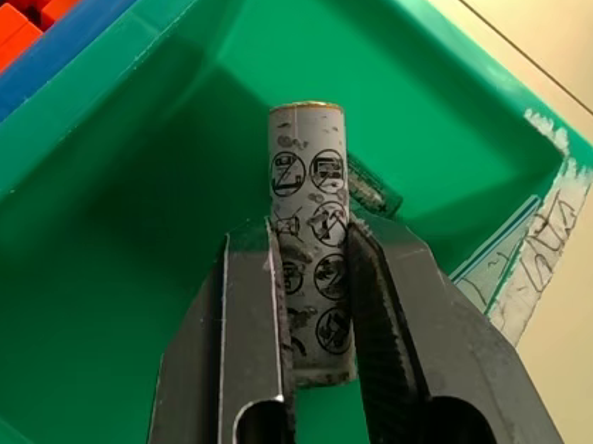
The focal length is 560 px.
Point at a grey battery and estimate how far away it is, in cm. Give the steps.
Position in the image: (307, 195)
Edge pixels: (306, 102), (317, 383)
Size in pixels = √((317 - 306)² + (383 - 102)²) = 281 px
Real size ≈ 4.9 cm
Depth = focal length × real size / size in pixels = 560 × 4.9 / 281 = 9.8 cm
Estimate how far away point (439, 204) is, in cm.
18.9
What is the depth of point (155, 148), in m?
0.186
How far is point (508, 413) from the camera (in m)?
0.058
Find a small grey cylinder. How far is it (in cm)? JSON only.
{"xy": [372, 187], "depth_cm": 19.4}
